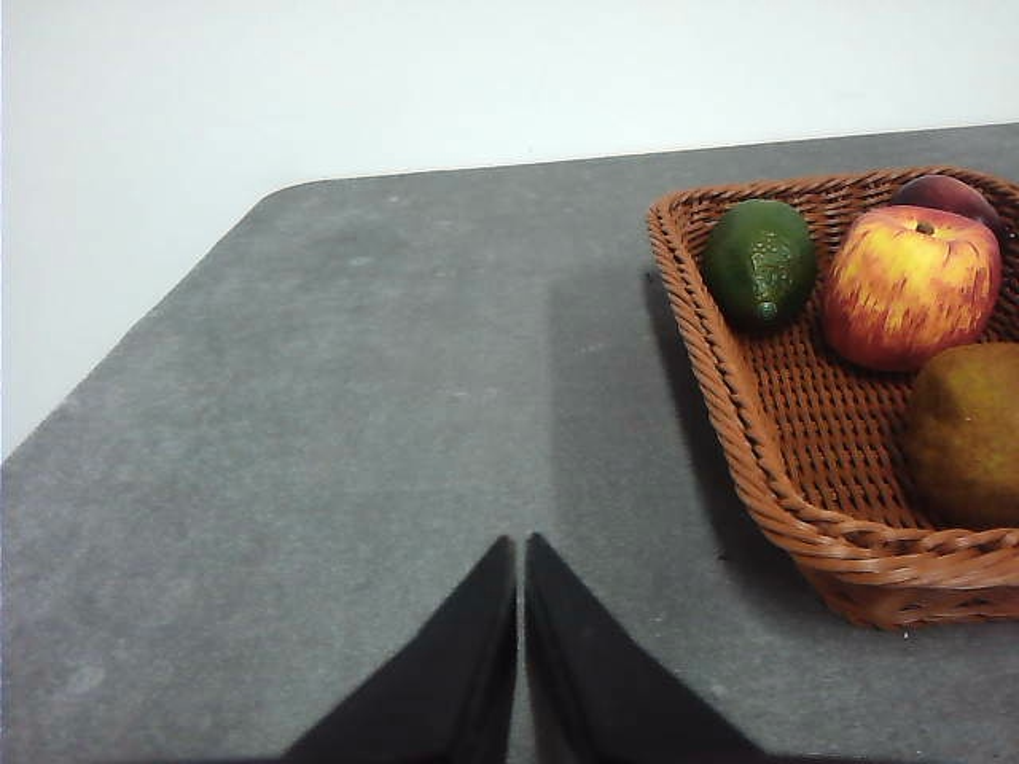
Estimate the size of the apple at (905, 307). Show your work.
Physical size ≈ 7.5 cm
Opposite edges: (888, 370), (934, 209)
Apparent size = √((934 - 888)² + (370 - 209)²) = 167 px
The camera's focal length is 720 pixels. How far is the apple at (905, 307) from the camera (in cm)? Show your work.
Depth = focal length × physical size / apparent size = 720 × 7.5 / 167 = 32.3 cm
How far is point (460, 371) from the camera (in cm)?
39.5
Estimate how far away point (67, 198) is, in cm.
71.9
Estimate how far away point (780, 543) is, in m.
0.198
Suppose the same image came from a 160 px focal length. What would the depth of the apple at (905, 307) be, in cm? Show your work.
Depth = focal length × physical size / apparent size = 160 × 7.5 / 167 = 7.2 cm
